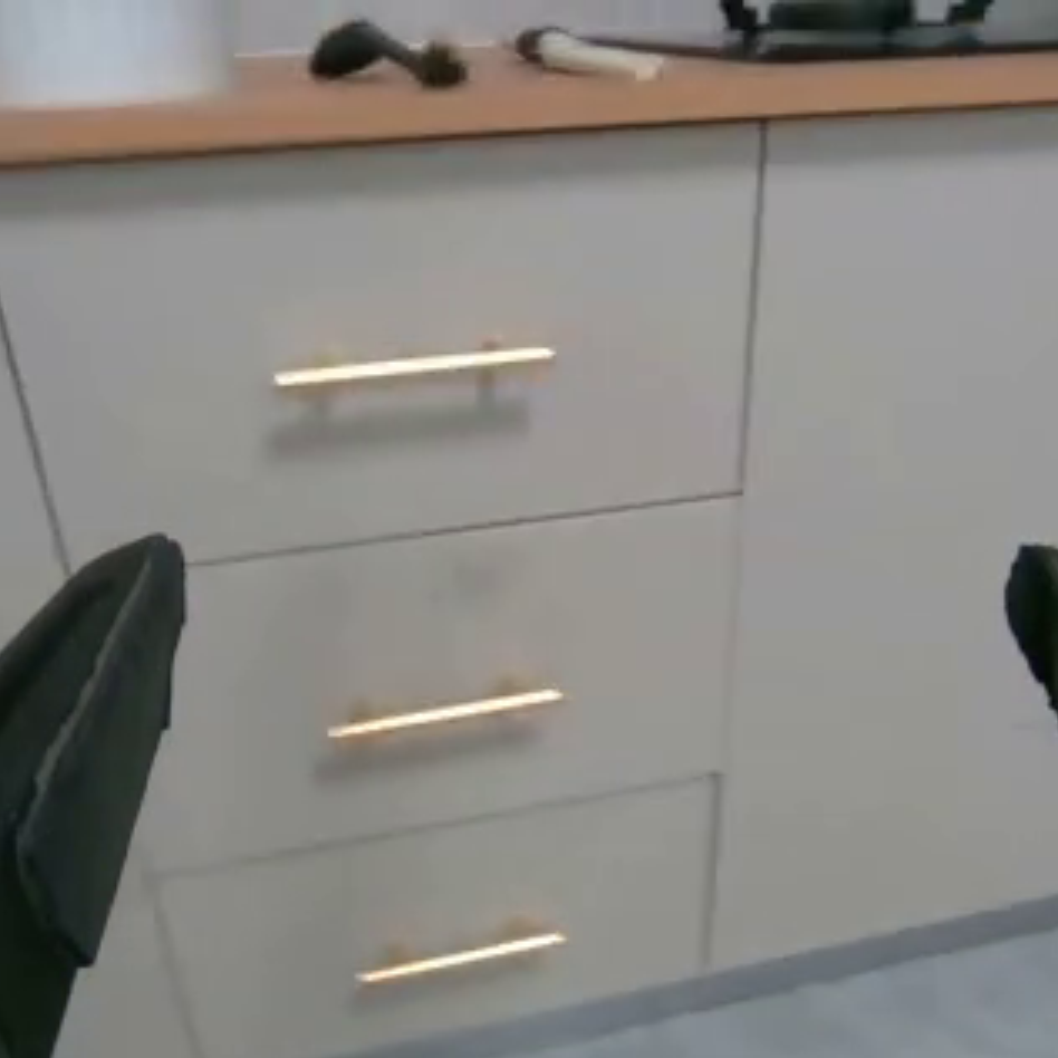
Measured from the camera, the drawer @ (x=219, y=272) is 54 centimetres away.
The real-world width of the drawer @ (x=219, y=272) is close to 20 centimetres.
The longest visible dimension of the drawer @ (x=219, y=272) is 39 centimetres.
